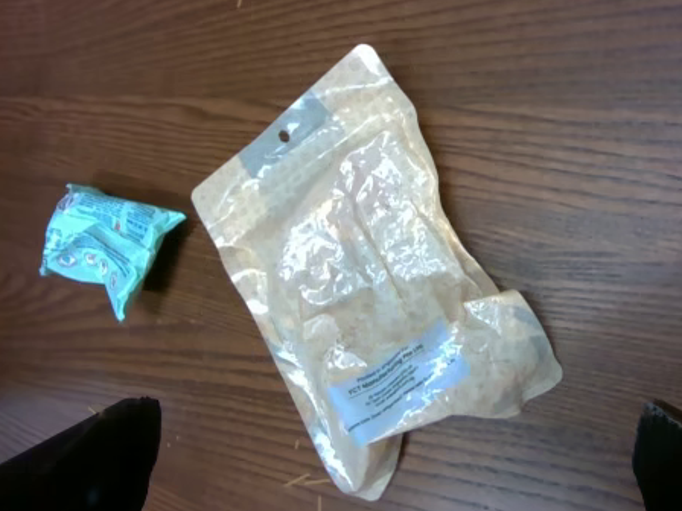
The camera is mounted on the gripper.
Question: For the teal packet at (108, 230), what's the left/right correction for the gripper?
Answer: 20.8cm left

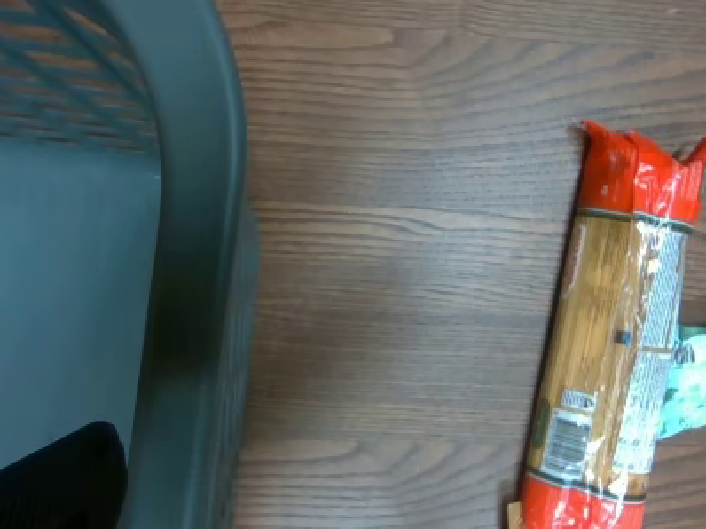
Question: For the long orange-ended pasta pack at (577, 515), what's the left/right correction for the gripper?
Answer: 10.4cm right

